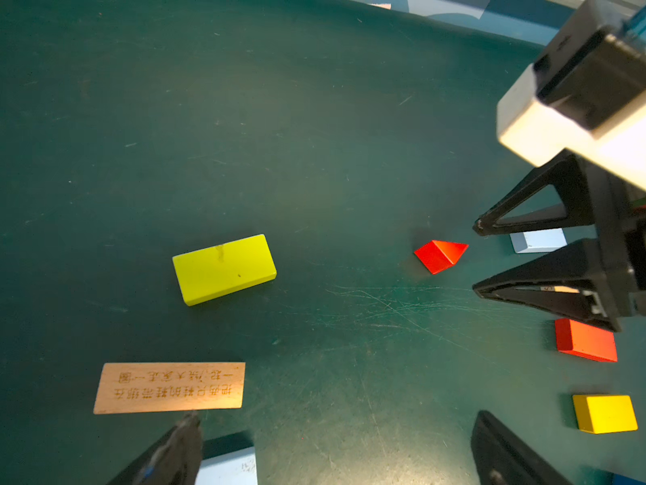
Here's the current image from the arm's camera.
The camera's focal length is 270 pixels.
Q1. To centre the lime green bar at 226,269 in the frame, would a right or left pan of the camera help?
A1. Left

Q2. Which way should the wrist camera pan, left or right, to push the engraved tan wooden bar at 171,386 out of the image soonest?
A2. Right

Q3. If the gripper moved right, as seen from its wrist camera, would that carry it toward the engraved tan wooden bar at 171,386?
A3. No

